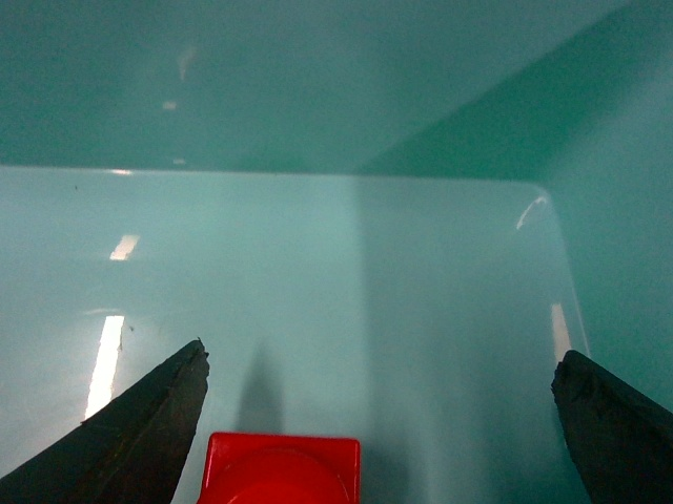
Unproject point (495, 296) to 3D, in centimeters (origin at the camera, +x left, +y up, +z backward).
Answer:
(-5.0, -1.1, -13.8)

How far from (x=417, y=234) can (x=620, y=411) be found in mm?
80

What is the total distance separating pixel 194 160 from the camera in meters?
0.14

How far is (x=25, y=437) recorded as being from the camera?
0.11 metres

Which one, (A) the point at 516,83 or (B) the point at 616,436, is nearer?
(B) the point at 616,436

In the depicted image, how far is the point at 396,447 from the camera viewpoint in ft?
0.39

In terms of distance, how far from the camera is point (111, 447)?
0.218 ft

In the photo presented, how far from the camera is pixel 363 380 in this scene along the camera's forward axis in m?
0.12

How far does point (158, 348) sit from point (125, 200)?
2.09 inches

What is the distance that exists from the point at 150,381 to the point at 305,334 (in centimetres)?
5.4

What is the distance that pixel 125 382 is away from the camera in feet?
0.40

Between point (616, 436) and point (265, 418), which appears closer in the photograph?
point (616, 436)

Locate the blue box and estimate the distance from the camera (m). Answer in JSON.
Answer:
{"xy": [317, 264], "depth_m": 0.138}

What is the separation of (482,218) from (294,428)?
0.09m

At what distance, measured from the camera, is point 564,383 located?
0.10 m

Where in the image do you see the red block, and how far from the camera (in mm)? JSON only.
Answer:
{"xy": [282, 468], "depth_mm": 79}

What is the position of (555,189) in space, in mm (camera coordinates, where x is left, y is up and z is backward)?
(-75, 26, -148)

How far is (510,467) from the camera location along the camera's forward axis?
0.12m
